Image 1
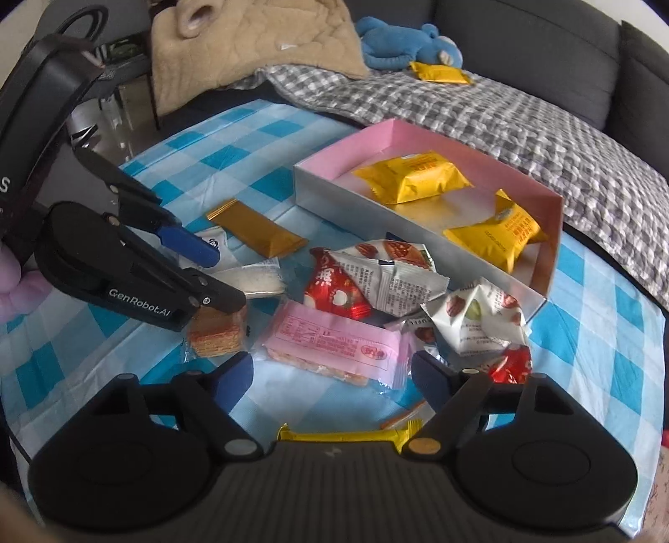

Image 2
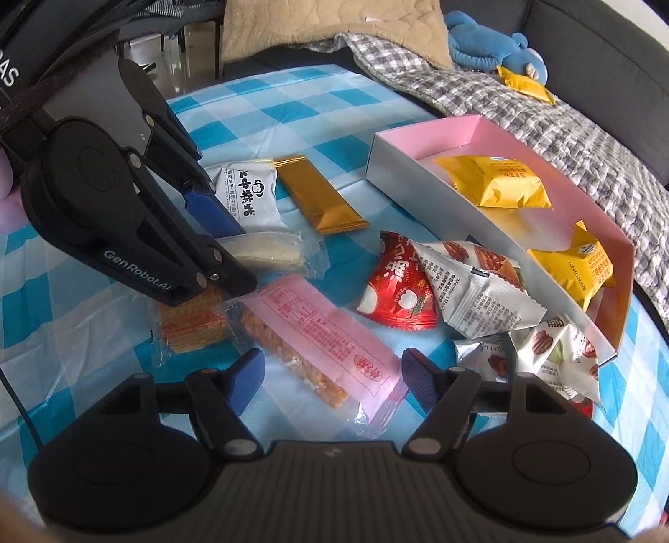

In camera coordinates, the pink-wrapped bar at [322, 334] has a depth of 14.1 cm.
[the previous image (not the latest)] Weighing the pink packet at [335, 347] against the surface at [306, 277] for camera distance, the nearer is the pink packet at [335, 347].
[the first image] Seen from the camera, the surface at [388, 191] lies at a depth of 29.4 cm.
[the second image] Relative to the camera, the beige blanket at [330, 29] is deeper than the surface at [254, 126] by 14.0 cm.
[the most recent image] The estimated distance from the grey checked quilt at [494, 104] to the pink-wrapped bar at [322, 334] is 42.9 cm.
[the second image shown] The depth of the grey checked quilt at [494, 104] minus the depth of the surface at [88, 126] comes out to 28.1 cm.
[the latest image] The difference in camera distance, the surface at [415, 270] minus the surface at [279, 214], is -6.5 cm.
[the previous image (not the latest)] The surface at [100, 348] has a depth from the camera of 20.3 cm.
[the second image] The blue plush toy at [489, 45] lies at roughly 47.8 cm from the camera.
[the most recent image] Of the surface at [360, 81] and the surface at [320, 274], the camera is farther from the surface at [360, 81].
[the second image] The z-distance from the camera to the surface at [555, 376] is 13.1 cm.
